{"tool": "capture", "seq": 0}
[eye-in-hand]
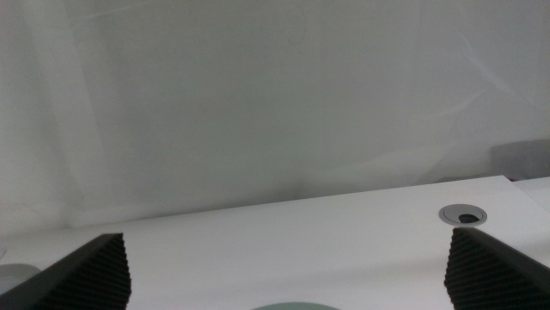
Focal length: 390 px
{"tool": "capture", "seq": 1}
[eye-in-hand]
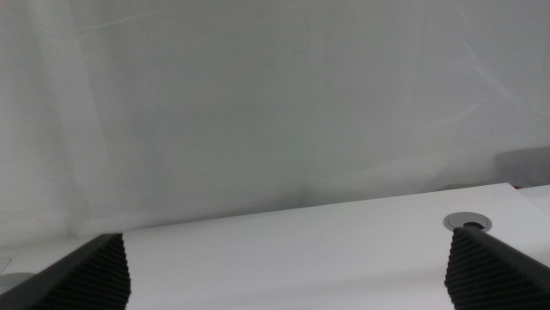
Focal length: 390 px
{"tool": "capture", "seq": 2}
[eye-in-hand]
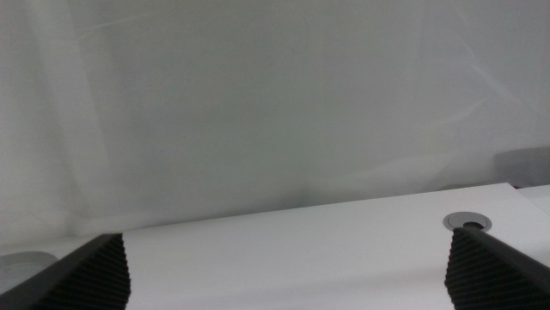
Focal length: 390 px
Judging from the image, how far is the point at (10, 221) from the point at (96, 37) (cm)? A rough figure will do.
approx. 32 centimeters

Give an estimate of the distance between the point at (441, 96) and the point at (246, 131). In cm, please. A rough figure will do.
approx. 30 centimeters

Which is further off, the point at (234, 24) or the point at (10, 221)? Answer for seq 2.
the point at (10, 221)

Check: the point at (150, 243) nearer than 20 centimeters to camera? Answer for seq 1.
no

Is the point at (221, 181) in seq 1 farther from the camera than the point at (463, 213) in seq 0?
yes

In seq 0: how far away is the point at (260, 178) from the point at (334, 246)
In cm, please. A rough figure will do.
approx. 18 centimeters

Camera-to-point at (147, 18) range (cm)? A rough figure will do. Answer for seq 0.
approx. 51 centimeters

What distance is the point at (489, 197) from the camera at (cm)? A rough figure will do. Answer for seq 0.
approx. 54 centimeters

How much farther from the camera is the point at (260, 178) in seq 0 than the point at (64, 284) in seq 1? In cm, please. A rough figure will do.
53 centimeters

